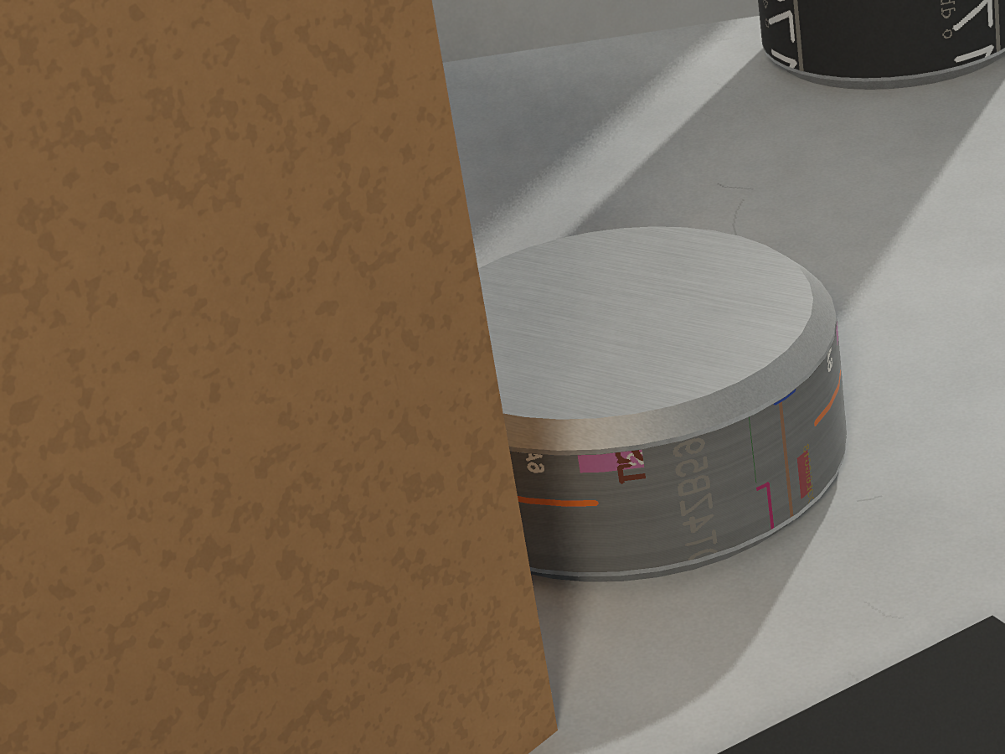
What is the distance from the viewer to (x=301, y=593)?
12.22 inches

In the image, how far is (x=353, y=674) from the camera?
0.32 meters

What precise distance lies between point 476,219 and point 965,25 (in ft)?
0.46

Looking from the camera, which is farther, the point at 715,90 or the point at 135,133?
the point at 715,90

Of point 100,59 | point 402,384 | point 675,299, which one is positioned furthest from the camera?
point 675,299

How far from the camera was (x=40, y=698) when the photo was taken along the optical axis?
0.920ft

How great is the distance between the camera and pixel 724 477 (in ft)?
1.26

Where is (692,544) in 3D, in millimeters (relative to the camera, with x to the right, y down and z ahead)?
(34, 30, 390)

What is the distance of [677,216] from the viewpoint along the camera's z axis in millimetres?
530

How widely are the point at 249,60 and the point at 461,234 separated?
0.05m

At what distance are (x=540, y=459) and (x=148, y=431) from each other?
114mm

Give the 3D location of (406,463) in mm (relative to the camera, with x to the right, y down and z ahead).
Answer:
(-14, 13, 320)

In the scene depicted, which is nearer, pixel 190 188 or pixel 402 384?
pixel 190 188

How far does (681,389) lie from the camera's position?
38.5 centimetres

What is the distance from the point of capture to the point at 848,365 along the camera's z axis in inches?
17.87

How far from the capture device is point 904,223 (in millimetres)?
508

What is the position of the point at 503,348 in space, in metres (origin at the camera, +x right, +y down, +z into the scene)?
(0.000, -0.005, 0.409)

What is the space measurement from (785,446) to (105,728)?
0.491 feet

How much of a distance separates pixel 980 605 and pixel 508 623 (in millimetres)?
87

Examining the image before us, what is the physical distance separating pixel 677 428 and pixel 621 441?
0.034ft

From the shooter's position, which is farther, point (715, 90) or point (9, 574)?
point (715, 90)

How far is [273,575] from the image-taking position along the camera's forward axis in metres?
0.30

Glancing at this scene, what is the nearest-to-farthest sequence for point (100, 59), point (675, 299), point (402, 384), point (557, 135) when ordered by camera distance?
1. point (100, 59)
2. point (402, 384)
3. point (675, 299)
4. point (557, 135)
